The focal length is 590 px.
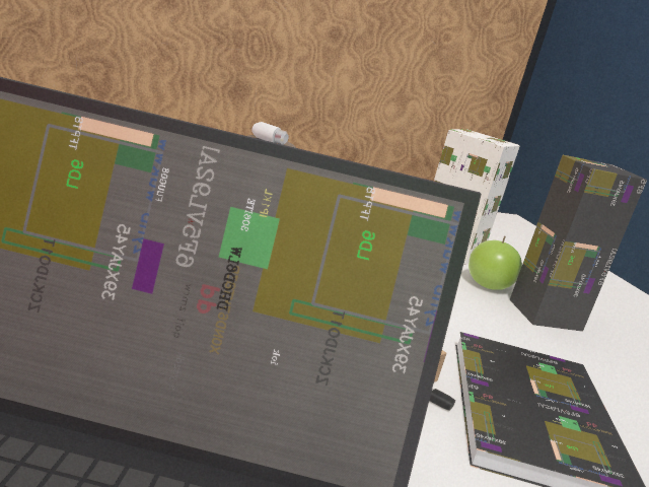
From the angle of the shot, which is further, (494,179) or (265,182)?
(494,179)

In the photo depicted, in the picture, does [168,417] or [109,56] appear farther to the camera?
[109,56]

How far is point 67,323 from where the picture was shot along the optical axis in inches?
14.74

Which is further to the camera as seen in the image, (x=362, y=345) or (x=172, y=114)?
(x=172, y=114)

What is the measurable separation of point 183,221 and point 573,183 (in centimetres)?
49.4

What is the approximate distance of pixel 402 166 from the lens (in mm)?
1287

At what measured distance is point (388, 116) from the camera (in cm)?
123.0

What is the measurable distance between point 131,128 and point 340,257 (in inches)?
6.08

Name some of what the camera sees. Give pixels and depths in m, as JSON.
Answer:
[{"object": "box", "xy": [575, 241], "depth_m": 0.685}, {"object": "plug", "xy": [442, 399], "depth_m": 0.509}]

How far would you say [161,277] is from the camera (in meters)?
0.37

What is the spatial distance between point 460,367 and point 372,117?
2.459 ft

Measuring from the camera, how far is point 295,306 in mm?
369

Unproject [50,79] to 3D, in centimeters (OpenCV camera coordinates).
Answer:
(-47.6, -28.4, 101.8)

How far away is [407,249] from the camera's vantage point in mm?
365

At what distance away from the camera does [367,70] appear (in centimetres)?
117.8

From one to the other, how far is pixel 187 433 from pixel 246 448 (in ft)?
0.13

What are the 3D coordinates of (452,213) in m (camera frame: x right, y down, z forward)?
(0.079, -0.019, 0.364)

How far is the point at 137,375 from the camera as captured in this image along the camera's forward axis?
37.3 cm
